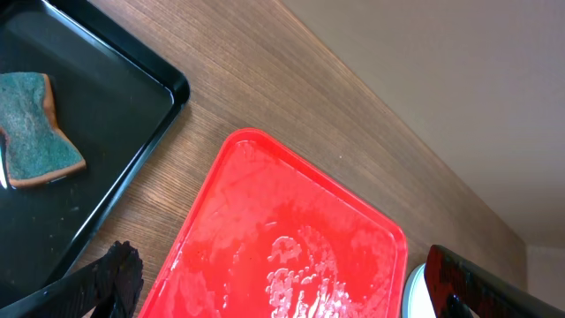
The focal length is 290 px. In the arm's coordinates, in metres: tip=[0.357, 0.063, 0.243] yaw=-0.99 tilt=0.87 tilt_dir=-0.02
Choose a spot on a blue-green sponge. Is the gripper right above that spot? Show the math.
Blue-green sponge: pixel (41, 158)
Spot straight below the gripper: (146, 235)
Offset right in the image ~ -0.094 m
Offset up in the image ~ 0.065 m
Image right, in the arm's axes = (cos(yaw), sin(yaw)) = (cos(-0.99), sin(-0.99)) = (0.549, -0.836)
Image up, in the arm's axes = (-sin(yaw), cos(yaw)) = (0.836, 0.549)
Move = offset right * image right + offset up * image up = -0.094 * (0.549, -0.836) + 0.065 * (0.836, 0.549) = (0.003, 0.114) m
New position = tip + move = (0.357, 0.063) + (0.003, 0.114) = (0.360, 0.177) m
Length of the move = sqrt(0.003**2 + 0.114**2) = 0.114 m
Lined up (within 0.02 m)? 0.114 >= 0.02, so no
